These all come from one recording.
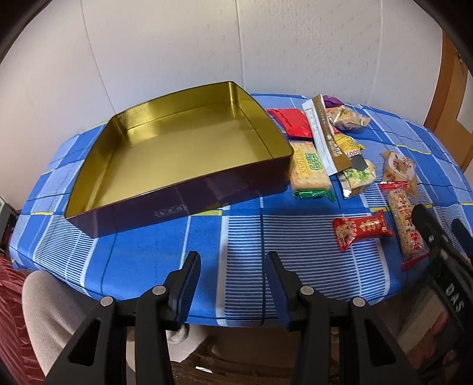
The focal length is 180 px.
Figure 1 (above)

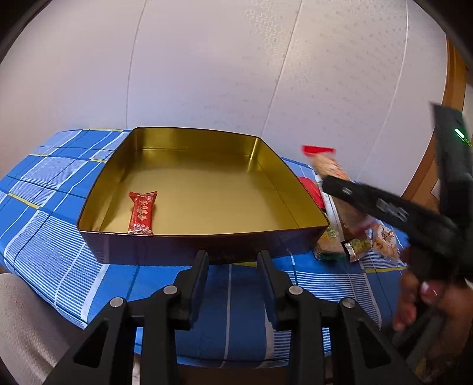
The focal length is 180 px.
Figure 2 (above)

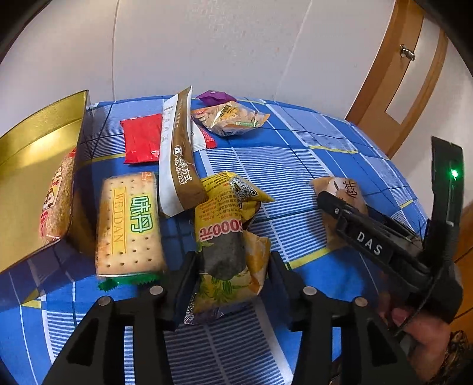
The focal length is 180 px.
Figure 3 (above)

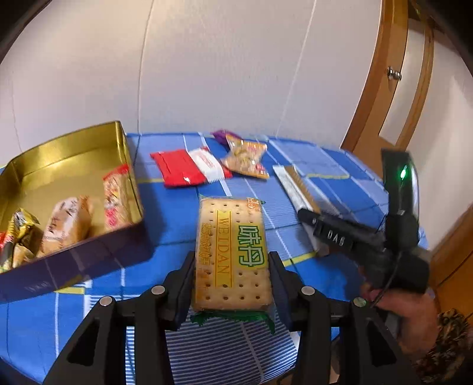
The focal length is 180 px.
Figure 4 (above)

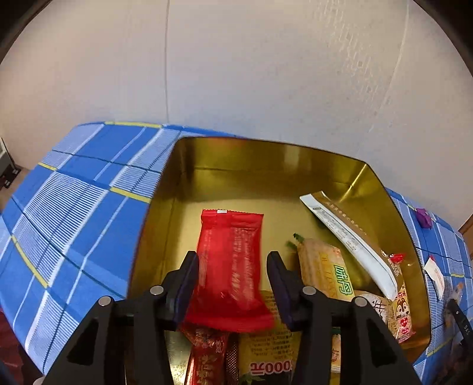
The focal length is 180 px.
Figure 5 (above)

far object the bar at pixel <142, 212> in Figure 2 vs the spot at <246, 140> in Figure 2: The spot at <246, 140> in Figure 2.
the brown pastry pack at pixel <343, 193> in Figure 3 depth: 17.8 cm.
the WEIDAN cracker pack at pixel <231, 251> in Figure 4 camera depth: 11.1 cm.
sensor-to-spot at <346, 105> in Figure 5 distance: 23.4 cm.
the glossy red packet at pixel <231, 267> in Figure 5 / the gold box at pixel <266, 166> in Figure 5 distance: 15.3 cm.
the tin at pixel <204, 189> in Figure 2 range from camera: 28.1 cm.
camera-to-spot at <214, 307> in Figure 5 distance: 10.3 cm.
